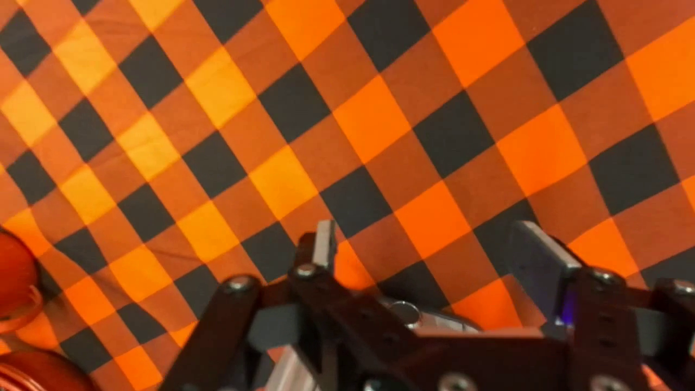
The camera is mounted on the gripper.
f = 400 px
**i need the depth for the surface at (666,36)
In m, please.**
0.215 m

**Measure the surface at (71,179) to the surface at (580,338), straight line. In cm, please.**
38.8 cm

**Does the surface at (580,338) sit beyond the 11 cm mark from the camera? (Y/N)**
N

